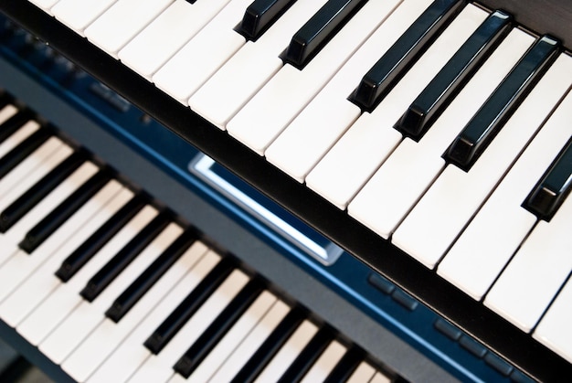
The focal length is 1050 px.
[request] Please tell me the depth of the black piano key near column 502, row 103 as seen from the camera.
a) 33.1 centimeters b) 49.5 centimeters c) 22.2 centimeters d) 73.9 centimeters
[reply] b
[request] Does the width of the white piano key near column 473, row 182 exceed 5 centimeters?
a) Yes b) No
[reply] b
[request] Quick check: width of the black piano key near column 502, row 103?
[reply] 1.3 centimeters.
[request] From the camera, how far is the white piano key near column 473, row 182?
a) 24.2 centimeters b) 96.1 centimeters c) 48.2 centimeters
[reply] c
